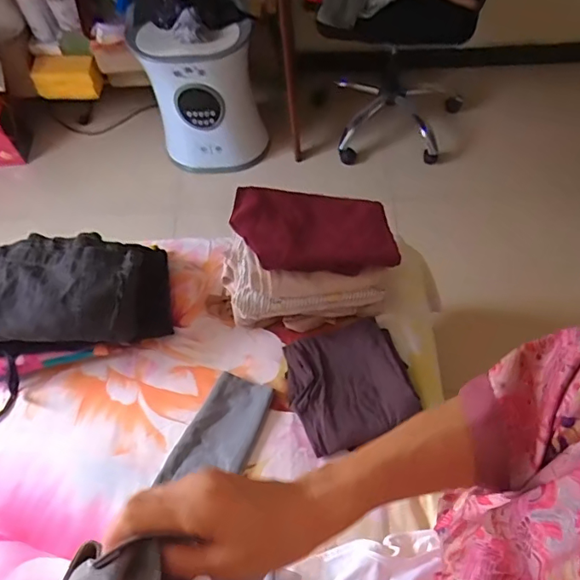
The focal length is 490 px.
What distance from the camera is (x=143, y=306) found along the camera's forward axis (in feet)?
3.02

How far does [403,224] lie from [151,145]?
3.421 ft

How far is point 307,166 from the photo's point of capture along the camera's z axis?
207.4 cm

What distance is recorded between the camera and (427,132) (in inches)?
78.46

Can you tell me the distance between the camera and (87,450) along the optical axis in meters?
0.84

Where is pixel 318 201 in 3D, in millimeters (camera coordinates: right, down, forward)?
(58, -147, 915)

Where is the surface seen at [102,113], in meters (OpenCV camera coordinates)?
(-0.725, -0.666, 2.248)

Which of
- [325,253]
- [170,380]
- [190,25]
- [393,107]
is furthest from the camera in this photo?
[393,107]

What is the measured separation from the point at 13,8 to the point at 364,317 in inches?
68.64

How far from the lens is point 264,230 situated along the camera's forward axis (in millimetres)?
828

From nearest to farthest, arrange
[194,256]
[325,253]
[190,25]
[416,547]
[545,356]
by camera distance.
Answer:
[545,356] < [416,547] < [325,253] < [194,256] < [190,25]

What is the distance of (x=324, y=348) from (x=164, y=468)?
338mm

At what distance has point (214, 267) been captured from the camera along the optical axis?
1073 mm

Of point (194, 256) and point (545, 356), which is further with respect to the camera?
point (194, 256)

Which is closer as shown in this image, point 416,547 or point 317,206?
point 416,547

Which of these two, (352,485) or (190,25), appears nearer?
(352,485)

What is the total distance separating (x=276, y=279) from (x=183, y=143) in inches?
50.36

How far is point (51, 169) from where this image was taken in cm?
214.2

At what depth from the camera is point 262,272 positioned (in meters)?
0.83

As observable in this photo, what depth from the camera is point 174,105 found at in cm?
184.5

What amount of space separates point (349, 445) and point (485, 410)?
48.9 cm

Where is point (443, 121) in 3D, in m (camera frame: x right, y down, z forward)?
(0.622, -0.646, 2.056)

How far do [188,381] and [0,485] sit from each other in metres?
0.34
